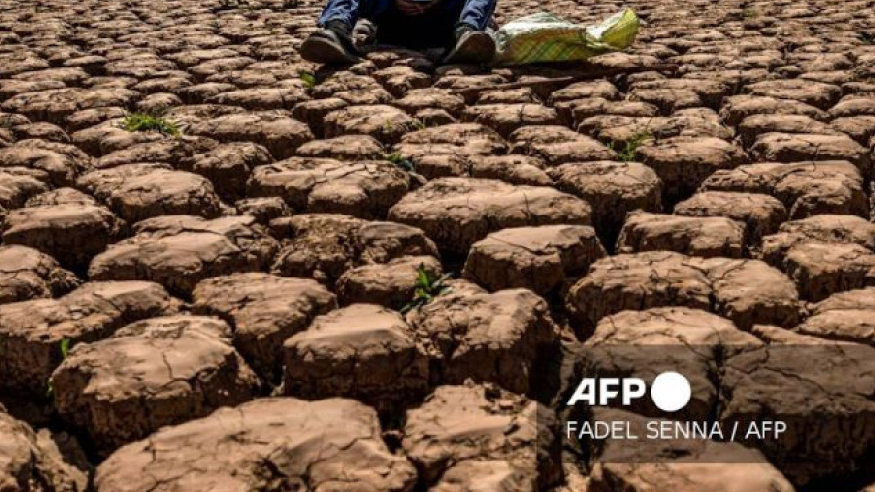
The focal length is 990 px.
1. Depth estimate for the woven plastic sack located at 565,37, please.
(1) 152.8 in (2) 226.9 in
(1)
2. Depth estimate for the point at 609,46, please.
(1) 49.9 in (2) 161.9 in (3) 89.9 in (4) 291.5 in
(2)
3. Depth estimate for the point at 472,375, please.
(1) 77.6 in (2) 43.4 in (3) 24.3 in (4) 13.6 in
(1)
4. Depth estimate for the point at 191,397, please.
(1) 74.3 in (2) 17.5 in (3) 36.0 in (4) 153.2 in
(1)
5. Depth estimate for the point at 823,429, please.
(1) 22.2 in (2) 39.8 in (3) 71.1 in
(3)
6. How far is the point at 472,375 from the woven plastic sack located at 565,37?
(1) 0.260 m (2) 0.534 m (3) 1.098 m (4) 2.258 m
(4)
